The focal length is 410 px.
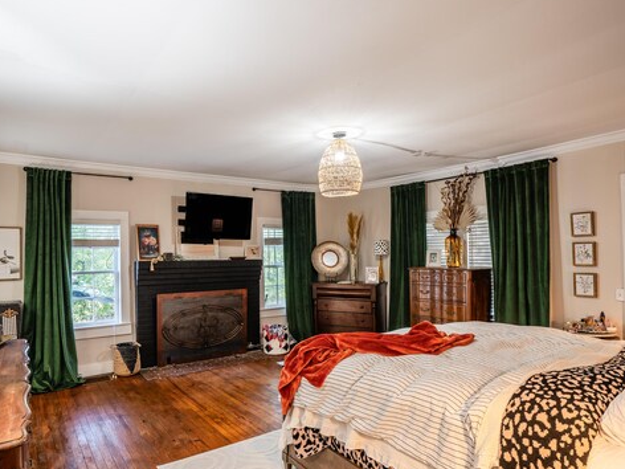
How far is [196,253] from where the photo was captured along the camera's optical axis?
565 centimetres

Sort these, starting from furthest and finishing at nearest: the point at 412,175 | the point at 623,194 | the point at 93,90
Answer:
the point at 412,175 → the point at 623,194 → the point at 93,90

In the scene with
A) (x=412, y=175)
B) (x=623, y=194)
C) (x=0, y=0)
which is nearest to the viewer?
(x=0, y=0)

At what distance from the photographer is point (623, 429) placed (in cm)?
152

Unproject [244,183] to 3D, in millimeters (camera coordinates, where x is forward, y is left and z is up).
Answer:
(6136, 1035, 754)

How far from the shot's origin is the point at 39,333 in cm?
430

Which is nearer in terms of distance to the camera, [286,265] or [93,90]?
[93,90]

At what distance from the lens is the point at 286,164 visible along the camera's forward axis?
5225 mm

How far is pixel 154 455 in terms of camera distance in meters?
2.91

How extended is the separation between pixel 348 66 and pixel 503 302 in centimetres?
353

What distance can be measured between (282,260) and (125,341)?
8.65 feet

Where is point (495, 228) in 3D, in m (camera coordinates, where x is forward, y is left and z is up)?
(5.03, -2.16, 0.06)

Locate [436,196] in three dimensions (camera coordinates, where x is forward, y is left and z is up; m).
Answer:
(5.86, -1.71, 0.51)

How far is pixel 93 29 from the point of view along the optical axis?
2.02 m

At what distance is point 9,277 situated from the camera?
4288mm

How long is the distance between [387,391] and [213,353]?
13.1 feet

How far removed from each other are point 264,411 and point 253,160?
9.29 feet

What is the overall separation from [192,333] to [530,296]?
163 inches

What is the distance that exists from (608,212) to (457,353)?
9.05 feet

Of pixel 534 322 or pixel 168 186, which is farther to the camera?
pixel 168 186

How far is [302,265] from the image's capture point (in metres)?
6.59

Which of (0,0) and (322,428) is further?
(322,428)

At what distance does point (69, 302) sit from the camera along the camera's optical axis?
4.51 metres
